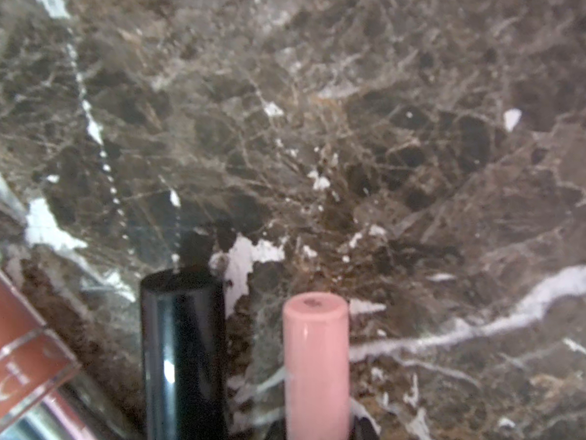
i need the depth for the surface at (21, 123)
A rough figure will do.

About 0.09 m.

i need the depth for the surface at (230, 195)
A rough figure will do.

About 0.09 m.

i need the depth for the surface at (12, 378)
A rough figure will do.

About 0.09 m.

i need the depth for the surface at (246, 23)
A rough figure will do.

About 0.09 m.

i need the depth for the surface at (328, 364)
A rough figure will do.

About 0.08 m.

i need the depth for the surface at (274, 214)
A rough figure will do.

About 0.09 m.

